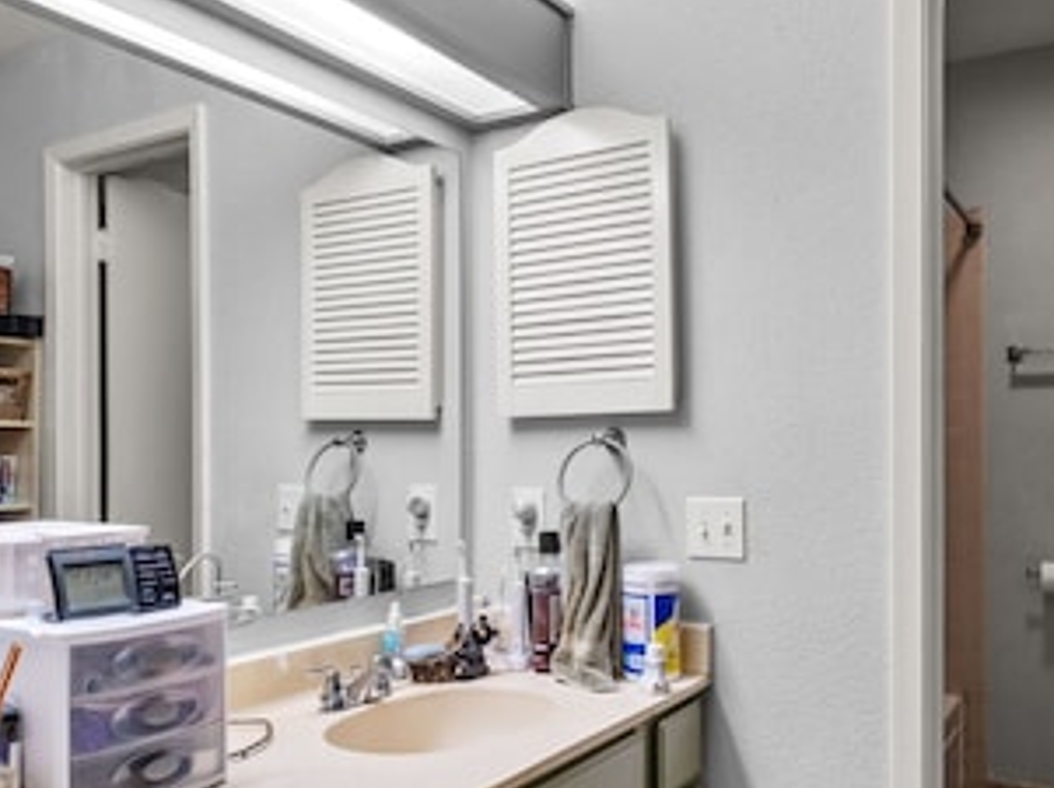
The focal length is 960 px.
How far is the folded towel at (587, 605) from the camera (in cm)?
183.4
